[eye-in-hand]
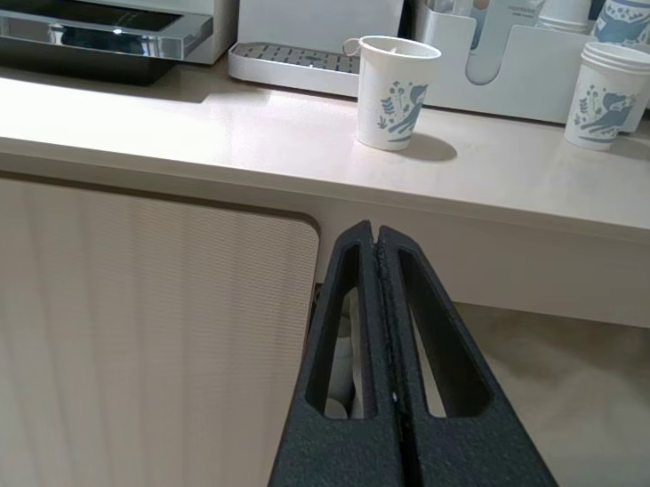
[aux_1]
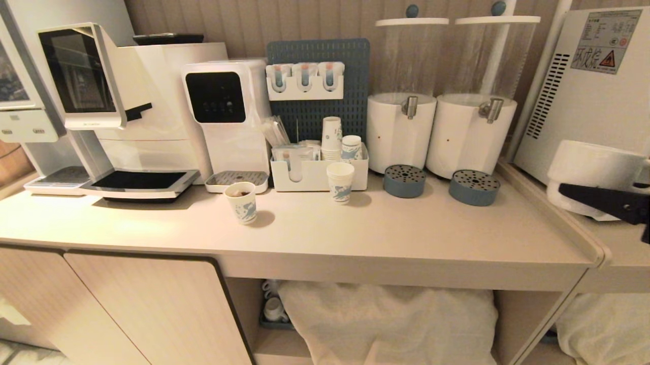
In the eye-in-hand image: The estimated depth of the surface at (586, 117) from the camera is 63.7 centimeters.
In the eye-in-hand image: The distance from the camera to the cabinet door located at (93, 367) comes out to 59.0 centimeters.
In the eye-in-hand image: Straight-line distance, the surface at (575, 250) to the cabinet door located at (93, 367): 47.2 centimeters.
